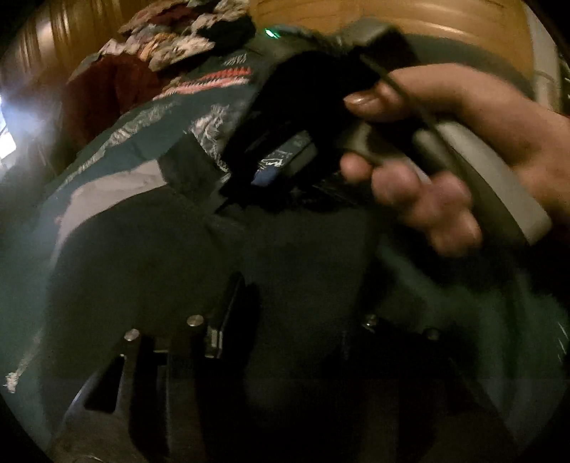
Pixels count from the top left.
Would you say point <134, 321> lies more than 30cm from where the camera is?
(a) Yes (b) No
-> (b) No
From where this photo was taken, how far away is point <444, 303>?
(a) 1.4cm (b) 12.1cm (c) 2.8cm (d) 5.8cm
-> (b) 12.1cm
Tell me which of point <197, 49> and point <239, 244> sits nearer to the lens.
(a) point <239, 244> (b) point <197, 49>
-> (a) point <239, 244>
